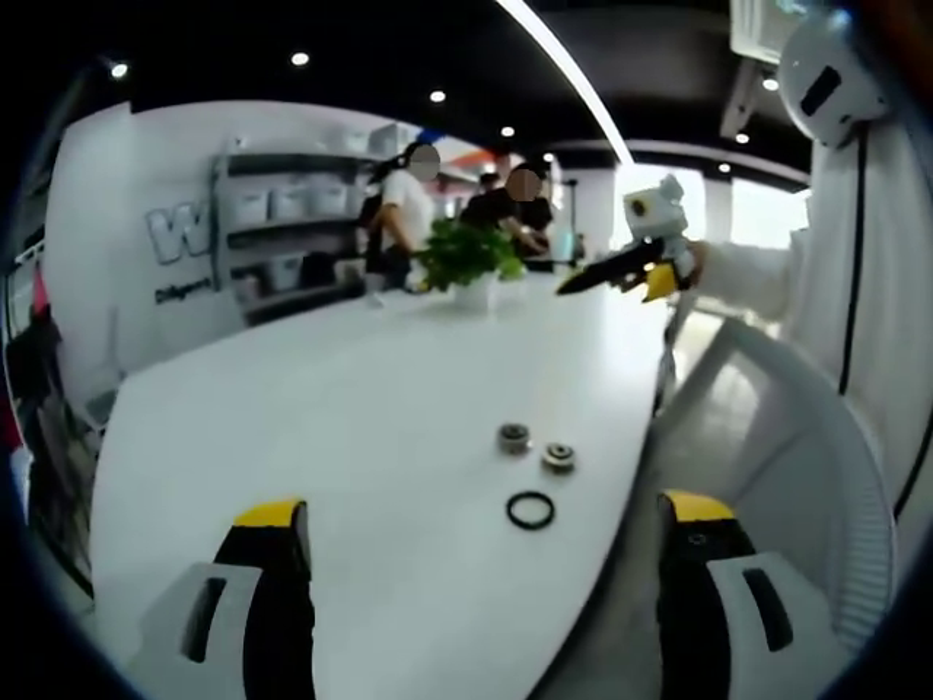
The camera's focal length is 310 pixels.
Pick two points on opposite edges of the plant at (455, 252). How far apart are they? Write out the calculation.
Actual size ≈ 30.2 cm
Endpoints: (419, 259), (511, 243)
Size in the image = √((511 - 419)² + (259 - 243)²) = 93 px
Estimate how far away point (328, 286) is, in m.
2.20
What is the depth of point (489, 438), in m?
0.38
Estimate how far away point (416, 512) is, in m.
0.27
